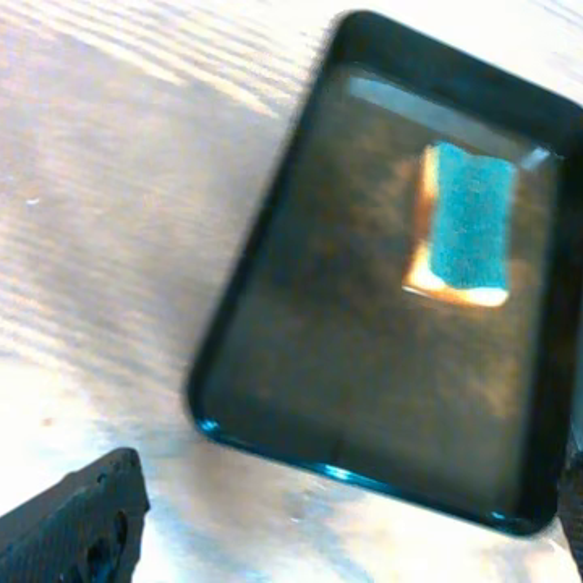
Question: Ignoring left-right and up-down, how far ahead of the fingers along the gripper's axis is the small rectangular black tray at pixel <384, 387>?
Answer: Approx. 16 cm

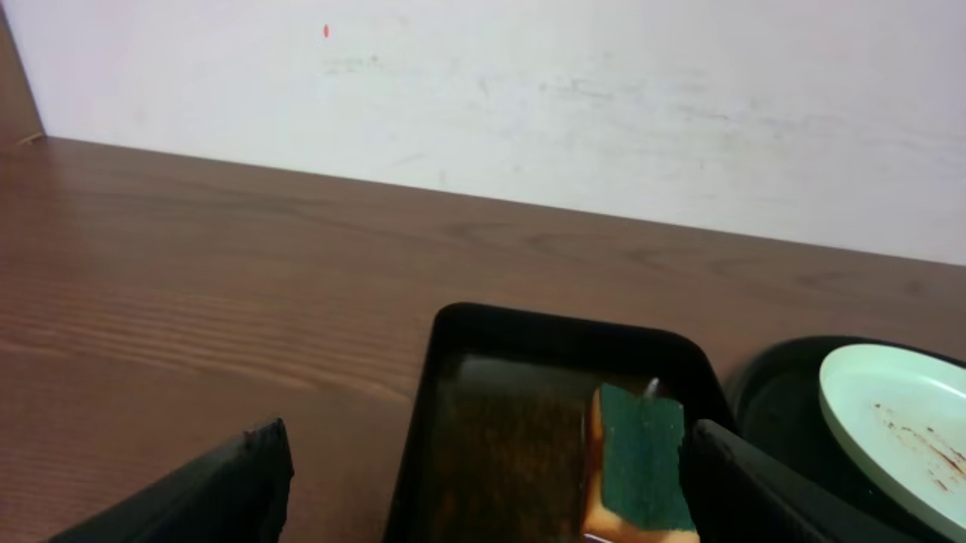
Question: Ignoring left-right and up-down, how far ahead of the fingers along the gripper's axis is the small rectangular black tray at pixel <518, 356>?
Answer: Approx. 22 cm

